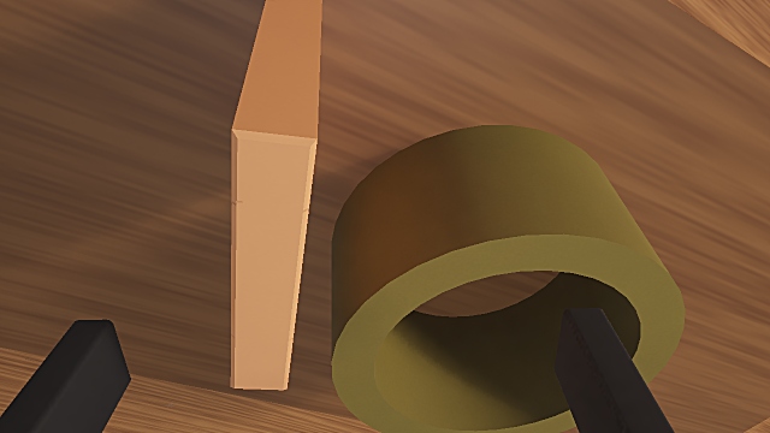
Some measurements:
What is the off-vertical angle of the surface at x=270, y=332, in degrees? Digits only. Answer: 90
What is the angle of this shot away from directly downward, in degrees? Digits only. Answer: 41
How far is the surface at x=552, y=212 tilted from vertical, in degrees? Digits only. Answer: 0
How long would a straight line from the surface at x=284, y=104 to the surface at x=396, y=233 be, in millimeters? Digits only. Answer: 69
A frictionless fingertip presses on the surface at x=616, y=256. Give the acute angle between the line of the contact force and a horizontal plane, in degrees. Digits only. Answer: 90
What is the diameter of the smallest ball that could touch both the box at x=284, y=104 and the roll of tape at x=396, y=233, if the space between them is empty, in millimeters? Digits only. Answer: 18
